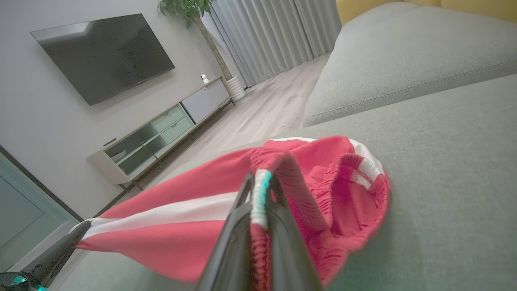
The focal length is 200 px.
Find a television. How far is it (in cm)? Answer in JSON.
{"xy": [106, 53], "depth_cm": 194.2}
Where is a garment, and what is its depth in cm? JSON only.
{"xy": [160, 227], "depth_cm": 18.6}
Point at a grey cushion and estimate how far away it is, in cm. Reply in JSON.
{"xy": [415, 51], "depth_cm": 50.2}
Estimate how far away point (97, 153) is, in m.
1.698
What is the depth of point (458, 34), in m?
0.474
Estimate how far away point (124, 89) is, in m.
2.053
